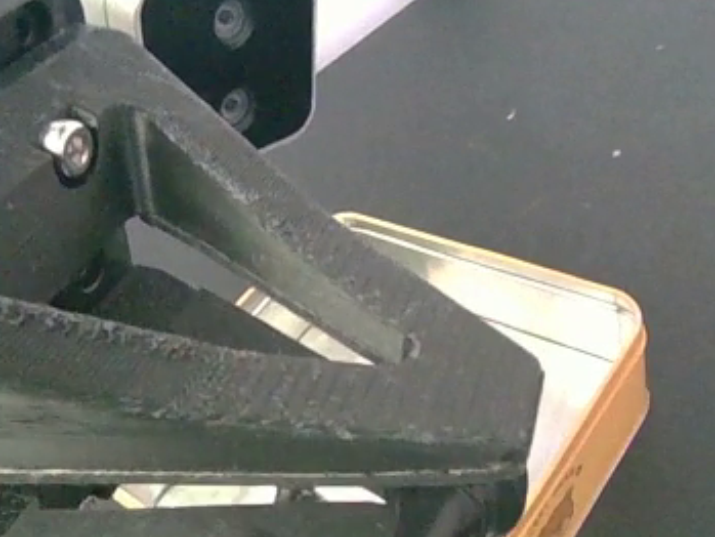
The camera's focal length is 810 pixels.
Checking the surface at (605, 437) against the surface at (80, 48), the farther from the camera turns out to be the surface at (605, 437).
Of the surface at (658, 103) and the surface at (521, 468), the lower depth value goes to the surface at (521, 468).
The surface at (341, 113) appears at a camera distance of 611 mm.
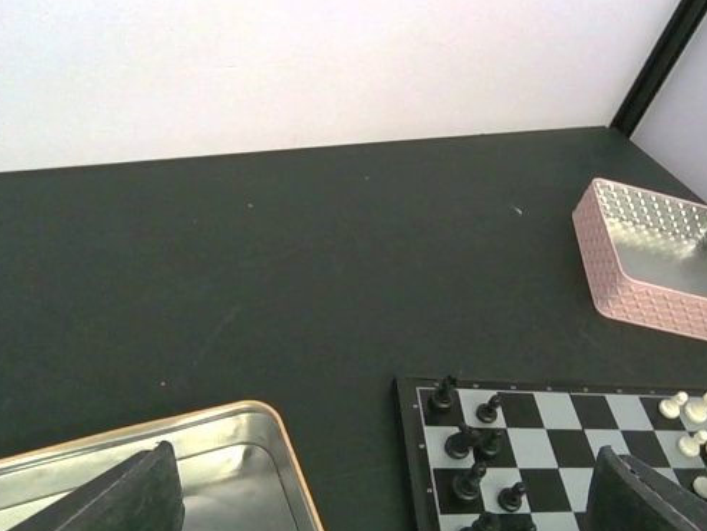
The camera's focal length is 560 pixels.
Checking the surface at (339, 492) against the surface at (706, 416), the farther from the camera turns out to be the surface at (706, 416).
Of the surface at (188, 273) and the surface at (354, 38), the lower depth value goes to the surface at (188, 273).
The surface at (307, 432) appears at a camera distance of 387 mm.
